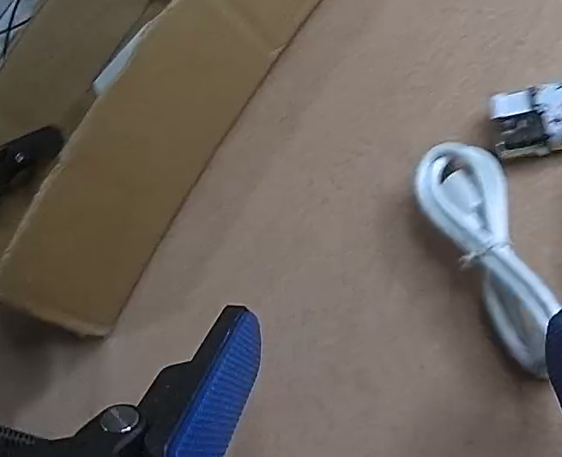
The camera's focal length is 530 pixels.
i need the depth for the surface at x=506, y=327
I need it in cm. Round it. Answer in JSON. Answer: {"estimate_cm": 13}
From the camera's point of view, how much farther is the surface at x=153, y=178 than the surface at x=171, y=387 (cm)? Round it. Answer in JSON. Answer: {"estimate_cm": 12}
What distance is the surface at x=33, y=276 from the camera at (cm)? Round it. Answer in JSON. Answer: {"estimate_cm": 19}
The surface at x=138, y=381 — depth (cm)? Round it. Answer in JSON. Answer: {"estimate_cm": 21}
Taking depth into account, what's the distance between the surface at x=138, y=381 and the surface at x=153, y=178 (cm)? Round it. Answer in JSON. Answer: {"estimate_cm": 8}
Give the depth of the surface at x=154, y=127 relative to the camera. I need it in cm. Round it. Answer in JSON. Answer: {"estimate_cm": 20}
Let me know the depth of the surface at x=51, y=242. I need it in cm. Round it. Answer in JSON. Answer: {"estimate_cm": 19}
